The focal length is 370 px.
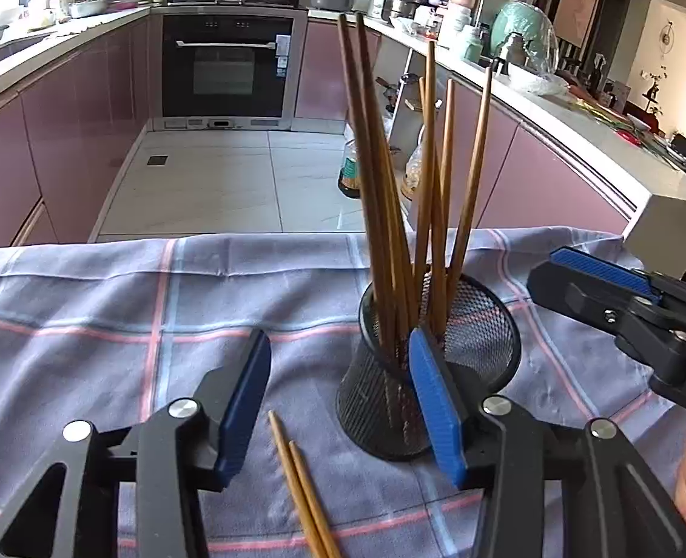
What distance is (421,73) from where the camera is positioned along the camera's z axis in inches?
55.21

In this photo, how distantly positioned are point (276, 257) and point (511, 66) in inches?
36.85

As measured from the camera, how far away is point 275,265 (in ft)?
1.05

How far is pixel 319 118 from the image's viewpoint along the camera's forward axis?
7.082 ft

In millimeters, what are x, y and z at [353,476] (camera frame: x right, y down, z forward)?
(7, 123, 209)

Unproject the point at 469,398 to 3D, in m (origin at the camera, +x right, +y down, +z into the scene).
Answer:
(0.033, 0.032, 0.091)

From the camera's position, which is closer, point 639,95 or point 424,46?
point 424,46

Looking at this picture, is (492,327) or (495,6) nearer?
(492,327)

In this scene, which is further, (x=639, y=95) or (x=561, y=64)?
(x=639, y=95)

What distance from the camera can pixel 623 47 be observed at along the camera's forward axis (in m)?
2.61

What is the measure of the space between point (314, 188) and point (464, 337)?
5.148ft

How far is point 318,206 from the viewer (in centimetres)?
166.3

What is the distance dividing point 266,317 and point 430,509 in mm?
181

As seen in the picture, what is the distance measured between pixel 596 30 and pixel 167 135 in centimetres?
396.7

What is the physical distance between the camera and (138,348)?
23.8 cm

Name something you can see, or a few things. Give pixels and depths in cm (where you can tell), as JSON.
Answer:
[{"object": "black mesh cup", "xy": [483, 334]}, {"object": "checked cloth", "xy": [34, 364], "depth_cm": 19.6}, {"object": "oven", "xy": [228, 73], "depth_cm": 181.4}]

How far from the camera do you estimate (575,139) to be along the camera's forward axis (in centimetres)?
63.1

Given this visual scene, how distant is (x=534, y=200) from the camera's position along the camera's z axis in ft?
2.63
